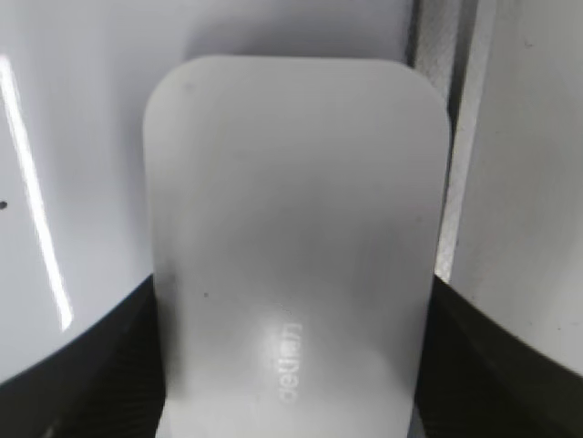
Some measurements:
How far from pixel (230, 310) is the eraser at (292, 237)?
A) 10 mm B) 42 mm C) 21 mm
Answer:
C) 21 mm
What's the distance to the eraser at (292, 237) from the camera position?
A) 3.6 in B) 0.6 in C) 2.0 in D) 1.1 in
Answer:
A) 3.6 in
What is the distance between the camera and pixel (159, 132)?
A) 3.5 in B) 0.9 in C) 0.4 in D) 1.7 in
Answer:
A) 3.5 in
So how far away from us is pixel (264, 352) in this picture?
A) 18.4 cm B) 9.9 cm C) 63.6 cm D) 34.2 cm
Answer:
B) 9.9 cm
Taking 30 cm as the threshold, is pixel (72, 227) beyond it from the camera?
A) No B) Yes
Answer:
A) No
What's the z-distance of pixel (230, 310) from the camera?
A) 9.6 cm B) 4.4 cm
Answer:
A) 9.6 cm
